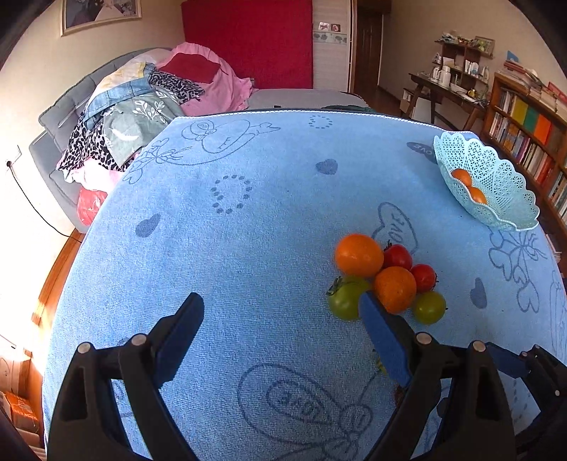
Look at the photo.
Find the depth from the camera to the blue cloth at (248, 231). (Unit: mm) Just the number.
215

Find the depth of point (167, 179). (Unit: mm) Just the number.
272

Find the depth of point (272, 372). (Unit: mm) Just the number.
136

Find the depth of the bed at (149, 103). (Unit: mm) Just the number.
698

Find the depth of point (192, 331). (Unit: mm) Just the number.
95

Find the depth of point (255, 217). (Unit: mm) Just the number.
226

